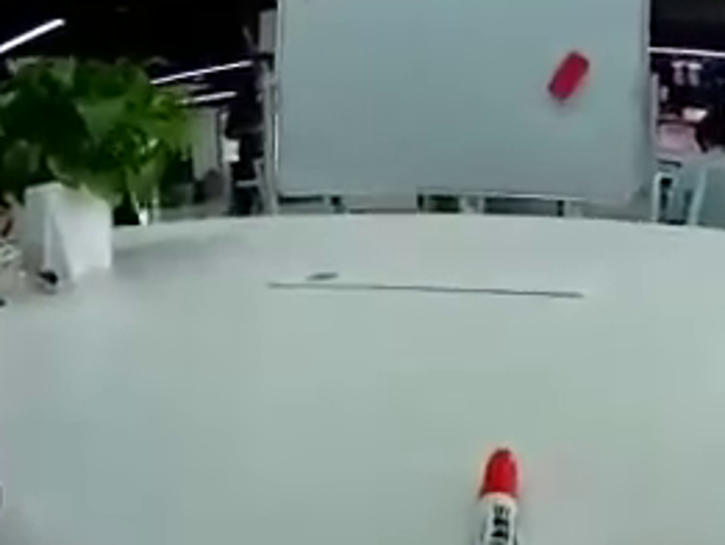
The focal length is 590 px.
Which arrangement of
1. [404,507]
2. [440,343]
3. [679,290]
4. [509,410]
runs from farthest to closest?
[679,290]
[440,343]
[509,410]
[404,507]

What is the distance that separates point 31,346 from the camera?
0.440 m

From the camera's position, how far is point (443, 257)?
26.90 inches

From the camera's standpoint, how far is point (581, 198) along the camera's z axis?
1.273 metres

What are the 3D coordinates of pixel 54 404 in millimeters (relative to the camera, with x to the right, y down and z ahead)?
(-188, 70, 312)

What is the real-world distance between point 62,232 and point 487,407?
0.640 metres

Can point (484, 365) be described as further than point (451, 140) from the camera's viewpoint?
No

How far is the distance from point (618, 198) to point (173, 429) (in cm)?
120.7

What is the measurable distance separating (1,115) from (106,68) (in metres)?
0.163

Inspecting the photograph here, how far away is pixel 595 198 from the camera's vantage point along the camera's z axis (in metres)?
1.262

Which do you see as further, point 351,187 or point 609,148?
point 351,187

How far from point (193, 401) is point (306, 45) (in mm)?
1280

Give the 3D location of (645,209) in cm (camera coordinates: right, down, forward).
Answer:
(63.7, -16.1, 122.8)

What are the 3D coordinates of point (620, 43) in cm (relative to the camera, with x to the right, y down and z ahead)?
(55.3, -54.2, 116.6)

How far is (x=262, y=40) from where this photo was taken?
5.166m

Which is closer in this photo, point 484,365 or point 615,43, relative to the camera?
point 484,365

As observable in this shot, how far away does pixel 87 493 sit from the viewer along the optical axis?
215 millimetres

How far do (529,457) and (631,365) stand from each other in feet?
0.433

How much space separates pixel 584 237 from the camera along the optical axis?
0.824m

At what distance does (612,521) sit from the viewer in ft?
0.570

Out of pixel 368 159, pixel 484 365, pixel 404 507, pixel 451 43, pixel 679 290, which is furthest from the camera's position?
pixel 368 159

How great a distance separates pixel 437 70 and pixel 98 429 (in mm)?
1222

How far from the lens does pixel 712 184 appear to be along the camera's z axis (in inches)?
85.68
